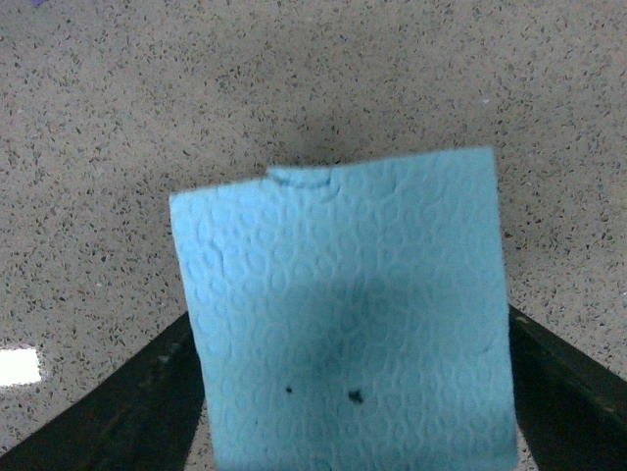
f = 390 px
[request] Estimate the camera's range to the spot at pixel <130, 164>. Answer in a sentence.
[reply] The spot at pixel <130, 164> has a depth from the camera of 19.2 cm.
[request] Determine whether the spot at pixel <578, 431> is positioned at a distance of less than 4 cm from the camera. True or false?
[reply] False.
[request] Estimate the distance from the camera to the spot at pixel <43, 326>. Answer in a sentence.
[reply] The scene depth at the spot at pixel <43, 326> is 19.1 cm.
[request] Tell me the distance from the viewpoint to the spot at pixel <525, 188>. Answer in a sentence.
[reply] The z-distance from the camera to the spot at pixel <525, 188> is 19.8 cm.
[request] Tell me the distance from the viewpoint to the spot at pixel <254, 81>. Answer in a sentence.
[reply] The camera sees the spot at pixel <254, 81> at a depth of 19.4 cm.
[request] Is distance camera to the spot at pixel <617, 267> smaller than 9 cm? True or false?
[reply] False.
